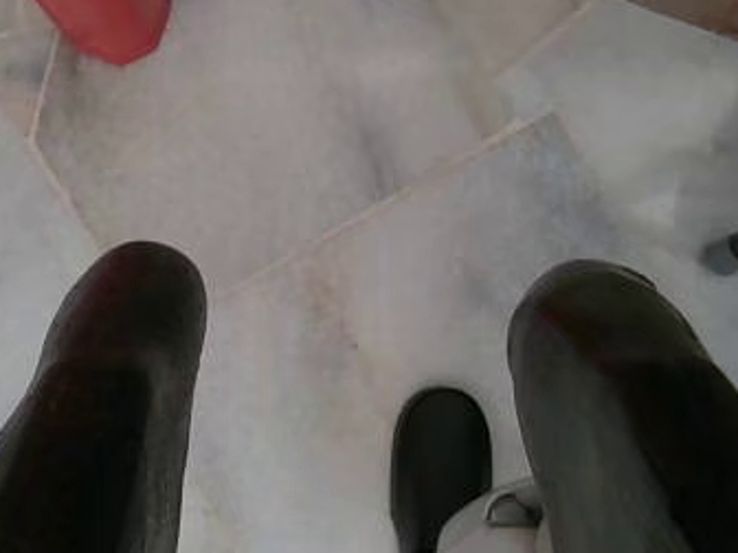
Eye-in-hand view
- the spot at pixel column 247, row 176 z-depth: 65.6cm.
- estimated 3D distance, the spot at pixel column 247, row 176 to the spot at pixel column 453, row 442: 24.4cm.
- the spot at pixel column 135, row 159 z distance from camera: 65.2cm.
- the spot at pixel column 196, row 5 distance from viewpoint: 66.0cm.
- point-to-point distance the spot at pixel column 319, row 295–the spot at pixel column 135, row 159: 17.2cm.
